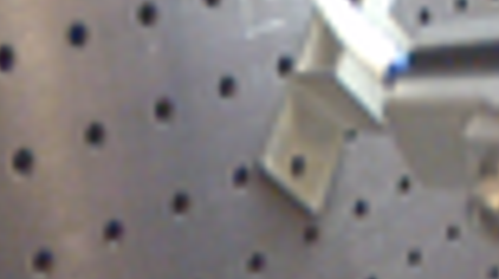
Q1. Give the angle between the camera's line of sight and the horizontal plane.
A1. 60 degrees.

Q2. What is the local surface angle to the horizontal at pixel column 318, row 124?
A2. 1 degree.

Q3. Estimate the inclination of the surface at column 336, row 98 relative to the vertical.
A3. 1 degree.

